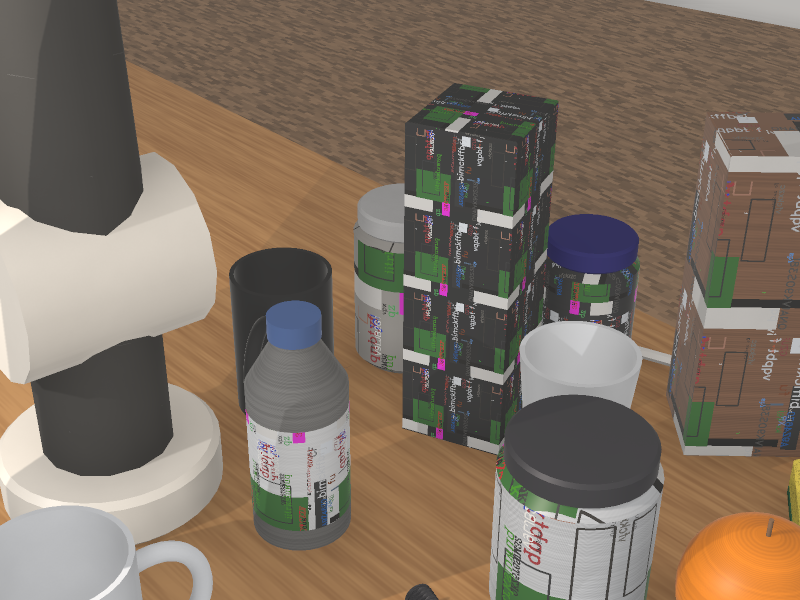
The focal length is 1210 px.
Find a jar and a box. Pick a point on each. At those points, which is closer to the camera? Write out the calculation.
Jar: at (575, 502), depth ≈ 58.5 cm
Box: at (473, 258), depth ≈ 71.6 cm
Depths: 58.5 < 71.6
Answer: jar
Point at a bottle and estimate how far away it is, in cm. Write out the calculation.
Location: (298, 433)
Opposite edges: (247, 427), (349, 424)
Size in pixels = sqrt((349 - 247)^2 + (427 - 424)^2) = 102 px
Physical size ≈ 5.7 cm
Distance from the camera = focal length * physical size / size in pixels = 1210 * 5.7 / 102 = 67.6 cm
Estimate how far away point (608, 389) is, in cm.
66.7
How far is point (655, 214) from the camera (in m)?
2.72
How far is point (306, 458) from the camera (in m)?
0.67
